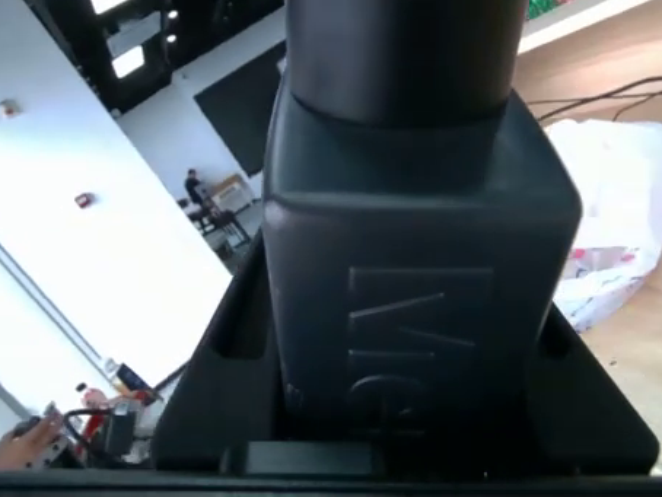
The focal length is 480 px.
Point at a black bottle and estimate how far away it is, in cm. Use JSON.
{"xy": [419, 228], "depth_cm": 5.5}
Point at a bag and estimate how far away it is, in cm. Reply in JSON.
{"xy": [623, 161], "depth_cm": 43.3}
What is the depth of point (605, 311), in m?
0.39
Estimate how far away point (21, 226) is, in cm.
329.4
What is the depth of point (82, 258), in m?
3.33
